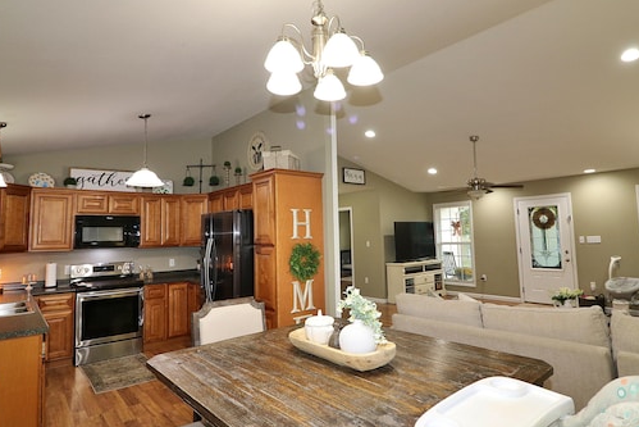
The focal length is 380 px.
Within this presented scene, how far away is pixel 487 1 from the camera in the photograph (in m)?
2.61

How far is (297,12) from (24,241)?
162 inches

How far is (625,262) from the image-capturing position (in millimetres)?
6244

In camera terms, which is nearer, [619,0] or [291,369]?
[291,369]

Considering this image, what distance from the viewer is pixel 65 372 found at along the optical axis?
13.2 ft

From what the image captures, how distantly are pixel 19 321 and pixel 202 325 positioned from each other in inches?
51.9

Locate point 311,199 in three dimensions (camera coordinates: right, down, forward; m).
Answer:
(-0.08, -0.15, 3.97)

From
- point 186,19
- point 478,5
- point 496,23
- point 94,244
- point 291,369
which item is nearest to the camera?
point 291,369

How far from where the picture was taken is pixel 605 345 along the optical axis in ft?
7.21

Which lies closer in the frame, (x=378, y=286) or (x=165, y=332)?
(x=165, y=332)

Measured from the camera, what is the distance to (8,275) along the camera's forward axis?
14.7ft

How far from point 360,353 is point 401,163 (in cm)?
600

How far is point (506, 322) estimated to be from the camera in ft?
8.36

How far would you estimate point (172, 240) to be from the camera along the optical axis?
5.33 meters

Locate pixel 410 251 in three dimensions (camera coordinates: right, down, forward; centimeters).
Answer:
(192, 81, 787)

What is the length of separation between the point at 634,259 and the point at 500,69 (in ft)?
15.1

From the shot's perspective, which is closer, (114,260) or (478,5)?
(478,5)

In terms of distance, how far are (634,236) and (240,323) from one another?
692 centimetres

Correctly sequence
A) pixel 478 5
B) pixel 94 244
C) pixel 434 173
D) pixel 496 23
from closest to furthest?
pixel 478 5
pixel 496 23
pixel 94 244
pixel 434 173

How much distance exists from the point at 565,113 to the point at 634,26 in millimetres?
1575

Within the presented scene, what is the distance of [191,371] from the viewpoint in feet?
5.52

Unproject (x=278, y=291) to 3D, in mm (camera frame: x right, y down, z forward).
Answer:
(-391, 755, 3669)

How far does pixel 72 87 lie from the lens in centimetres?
274
